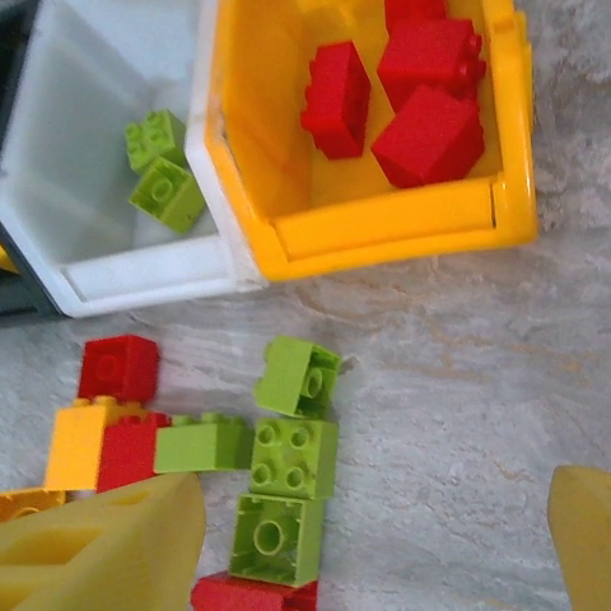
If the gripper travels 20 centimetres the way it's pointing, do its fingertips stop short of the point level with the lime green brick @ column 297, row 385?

Nope

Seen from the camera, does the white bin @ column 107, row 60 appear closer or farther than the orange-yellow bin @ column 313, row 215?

Farther

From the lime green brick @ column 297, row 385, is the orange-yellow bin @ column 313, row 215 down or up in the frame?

Up

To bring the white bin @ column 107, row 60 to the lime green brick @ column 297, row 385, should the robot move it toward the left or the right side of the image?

Right

